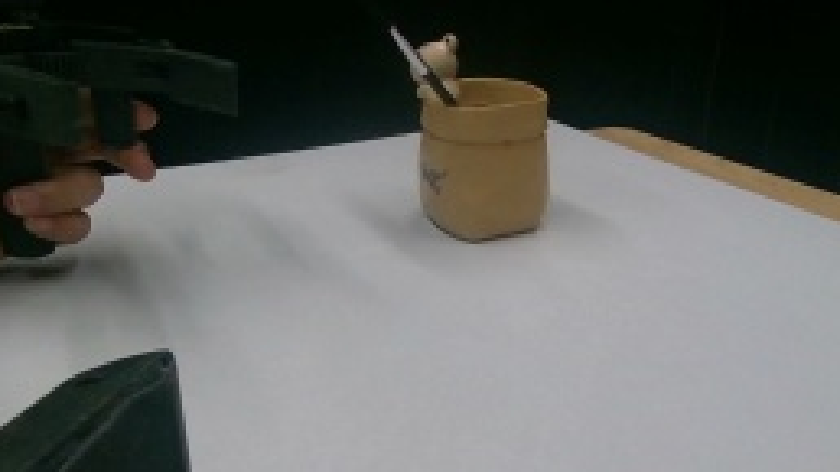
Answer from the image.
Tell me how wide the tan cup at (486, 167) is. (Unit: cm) roughly 7.1 cm
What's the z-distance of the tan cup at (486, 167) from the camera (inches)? roughly 15.3 in
